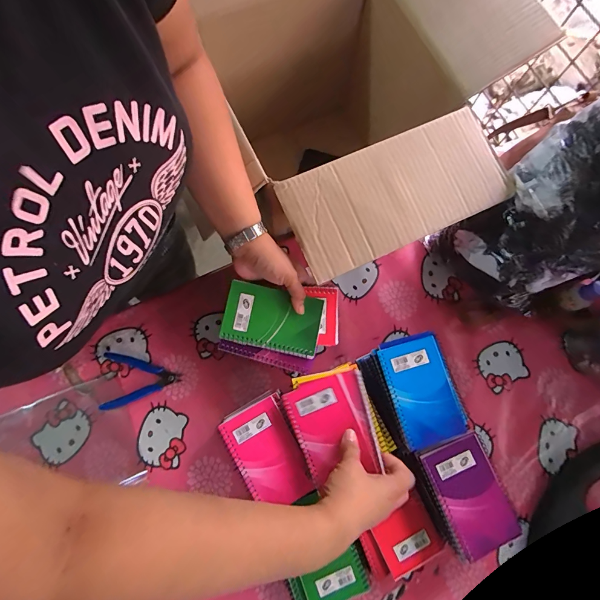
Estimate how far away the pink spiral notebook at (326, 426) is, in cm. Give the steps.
Edges: (345, 365), (375, 474)
True size ≈ 14.5 cm
Size in the image = √((375 - 345)² + (474 - 365)²) = 113 px
Focal length ≈ 340 px
Depth = focal length × true size / size in the image = 340 × 14.5 / 113 = 43.6 cm
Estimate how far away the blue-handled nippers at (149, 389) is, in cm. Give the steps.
Edges: (99, 409), (180, 376)
True size ≈ 13.6 cm
Size in the image = √((180 - 99)² + (409 - 376)²) = 87 px
Depth = focal length × true size / size in the image = 340 × 13.6 / 87 = 53.1 cm
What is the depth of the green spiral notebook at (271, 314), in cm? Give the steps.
Edges: (224, 308), (319, 329)
True size ≈ 13.3 cm
Size in the image = √((319 - 224)² + (329 - 308)²) = 97 px
Depth = focal length × true size / size in the image = 340 × 13.3 / 97 = 46.6 cm
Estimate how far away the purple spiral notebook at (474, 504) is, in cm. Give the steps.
Edges: (438, 446), (491, 552)
True size ≈ 15.6 cm
Size in the image = √((491 - 438)² + (552 - 446)²) = 119 px
Depth = focal length × true size / size in the image = 340 × 15.6 / 119 = 44.6 cm
